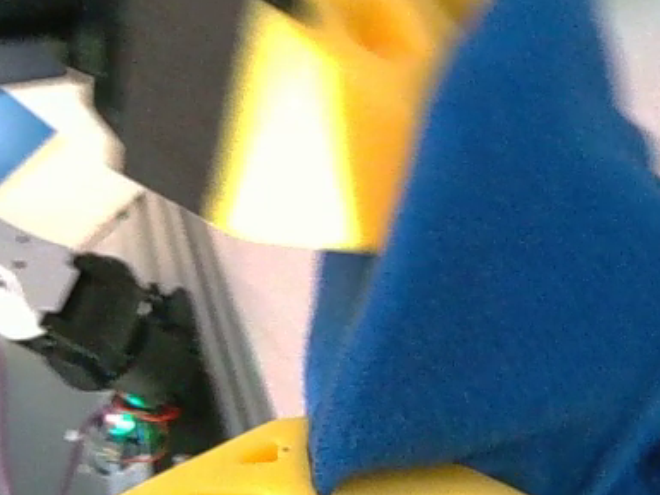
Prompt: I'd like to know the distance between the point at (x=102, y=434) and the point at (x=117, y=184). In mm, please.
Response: approximately 329 millimetres

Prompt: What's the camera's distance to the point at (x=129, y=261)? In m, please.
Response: approximately 0.744 metres

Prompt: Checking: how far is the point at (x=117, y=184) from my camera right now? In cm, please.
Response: approximately 80.0 centimetres

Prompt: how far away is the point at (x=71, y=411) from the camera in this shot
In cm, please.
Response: approximately 64.4 centimetres

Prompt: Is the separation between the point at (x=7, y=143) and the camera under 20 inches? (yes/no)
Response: no

